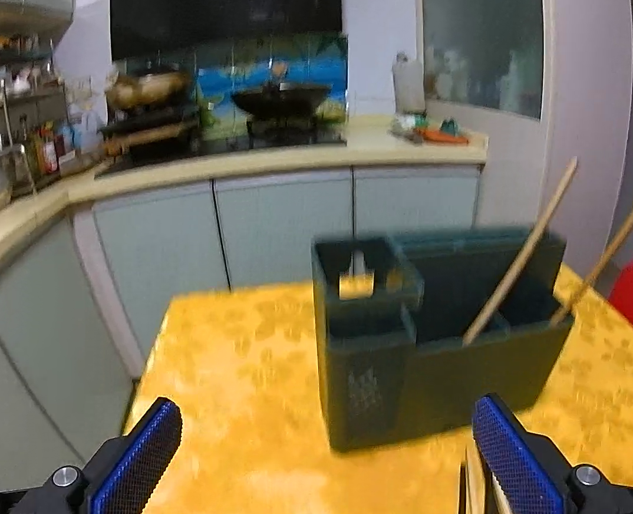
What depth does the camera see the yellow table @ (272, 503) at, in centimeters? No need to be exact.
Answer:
23
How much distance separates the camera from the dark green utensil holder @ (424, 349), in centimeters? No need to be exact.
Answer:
22
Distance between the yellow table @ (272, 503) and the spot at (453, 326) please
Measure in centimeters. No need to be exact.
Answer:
20
